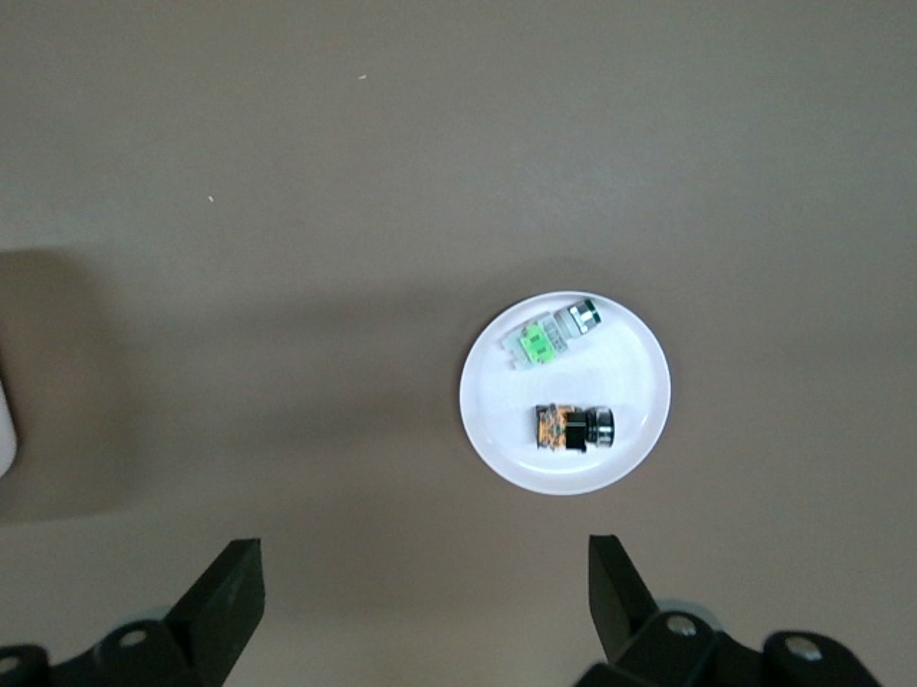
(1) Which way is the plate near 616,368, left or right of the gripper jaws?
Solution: Right
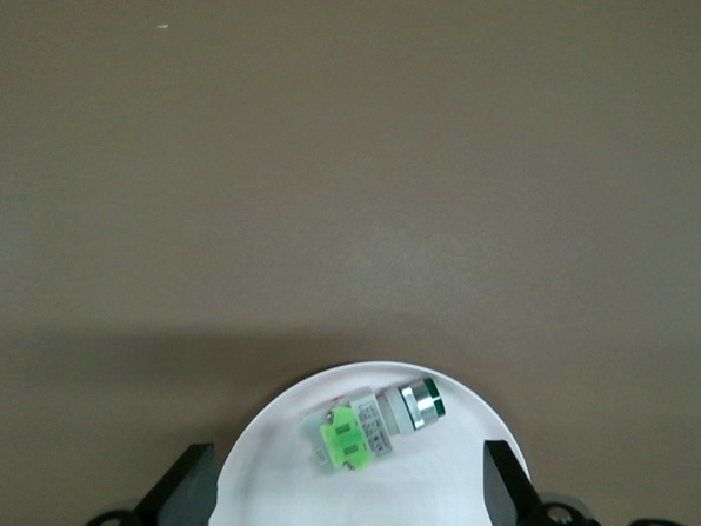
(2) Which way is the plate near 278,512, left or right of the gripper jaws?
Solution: Left
